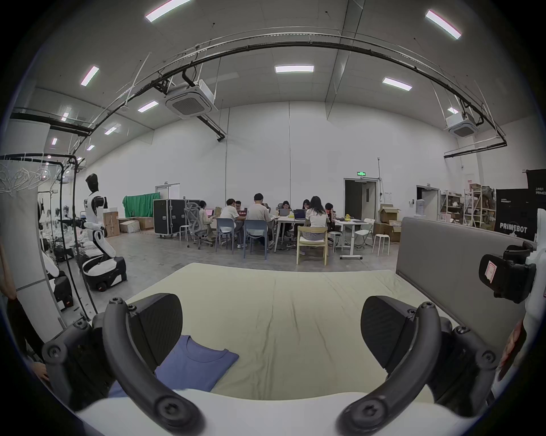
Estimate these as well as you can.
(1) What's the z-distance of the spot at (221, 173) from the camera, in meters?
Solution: around 6.339 m
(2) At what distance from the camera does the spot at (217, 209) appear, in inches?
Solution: around 175.7 in
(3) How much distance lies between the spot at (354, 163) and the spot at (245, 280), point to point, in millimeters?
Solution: around 6260 mm
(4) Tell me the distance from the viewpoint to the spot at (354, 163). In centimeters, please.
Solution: around 570.4 cm
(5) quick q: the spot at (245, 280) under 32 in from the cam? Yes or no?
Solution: no
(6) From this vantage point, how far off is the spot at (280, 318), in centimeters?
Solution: around 75.3 cm
